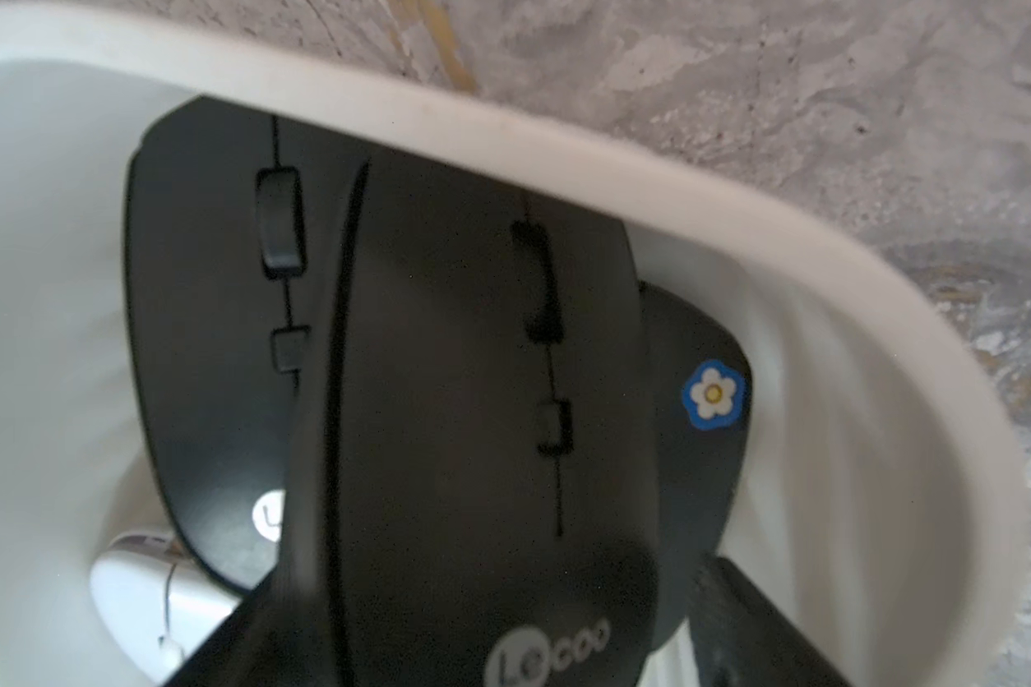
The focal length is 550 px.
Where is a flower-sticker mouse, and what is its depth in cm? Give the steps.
Position in the image: (713, 390)
Opposite edges: (714, 360), (714, 428)
Apparent size = 428 - 360 = 68 px
Real size ≈ 1.3 cm
Distance = focal length × real size / apparent size = 550 × 1.3 / 68 = 10.5 cm
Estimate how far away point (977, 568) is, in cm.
6.2
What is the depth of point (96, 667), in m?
0.143
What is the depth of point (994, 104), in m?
0.101
